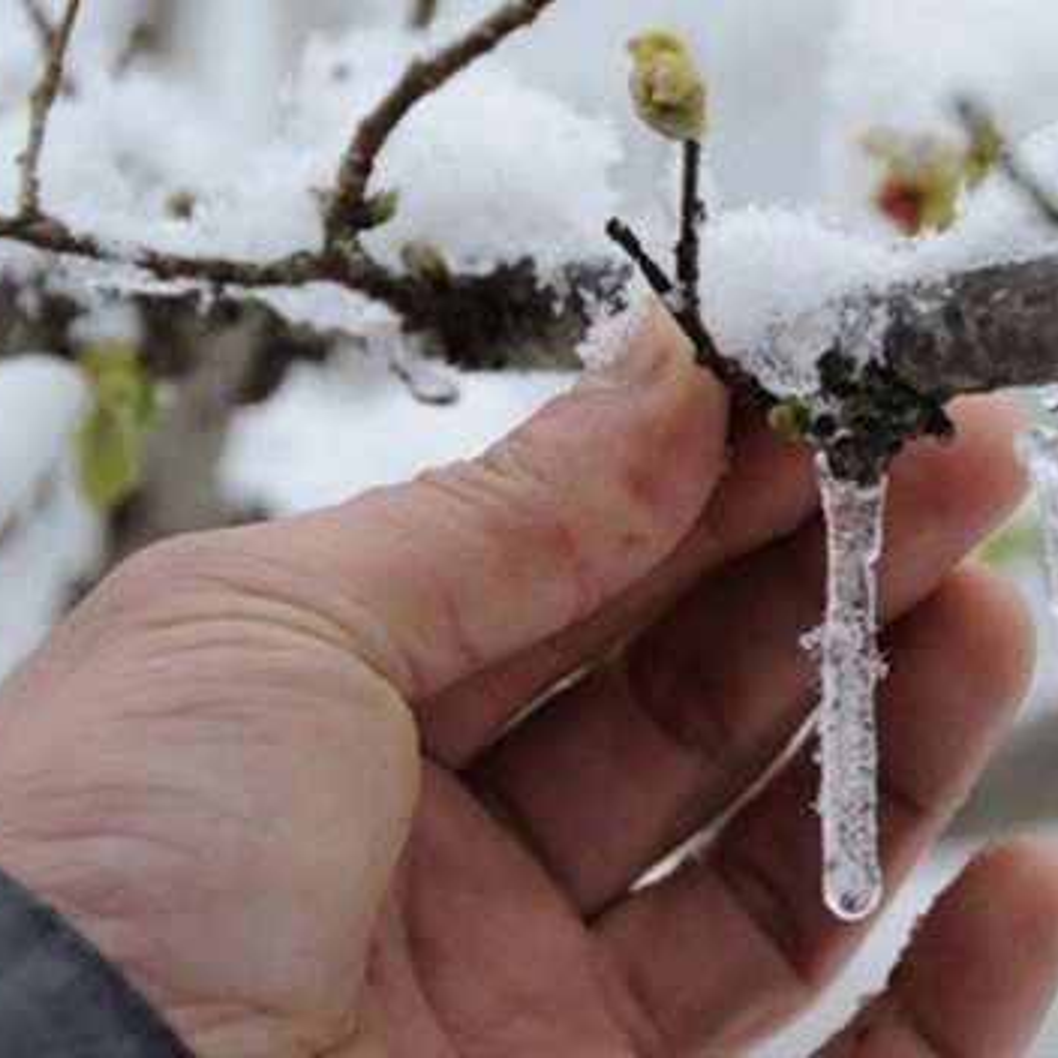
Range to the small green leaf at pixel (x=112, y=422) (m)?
roughly 0.581 metres

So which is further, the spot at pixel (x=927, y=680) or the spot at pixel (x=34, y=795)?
the spot at pixel (x=927, y=680)

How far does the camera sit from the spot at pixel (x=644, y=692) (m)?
roughly 0.608 metres

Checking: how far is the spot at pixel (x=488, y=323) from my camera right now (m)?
roughly 0.549 metres

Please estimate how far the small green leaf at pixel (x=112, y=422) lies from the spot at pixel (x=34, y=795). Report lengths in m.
roughly 0.112 metres

